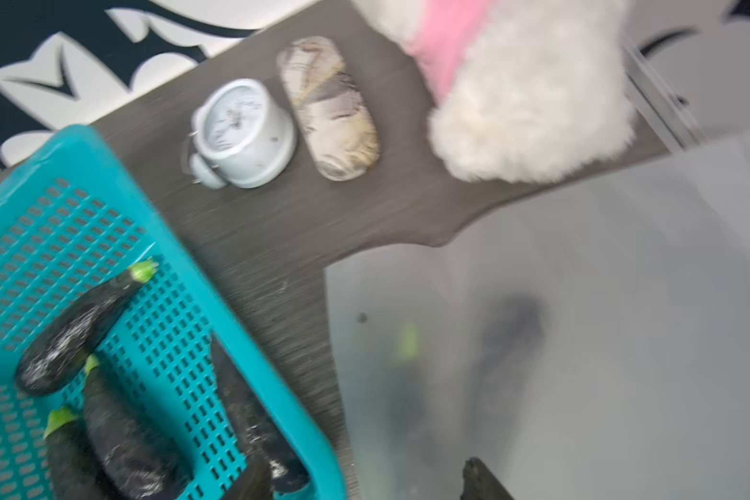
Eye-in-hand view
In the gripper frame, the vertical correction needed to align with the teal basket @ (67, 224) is 0.4 inches up.
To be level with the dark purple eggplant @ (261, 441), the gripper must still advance 3.6 inches.
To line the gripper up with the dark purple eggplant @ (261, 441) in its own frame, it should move 3.1 inches left and 3.8 inches down.
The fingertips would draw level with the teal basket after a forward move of 8.5 inches.
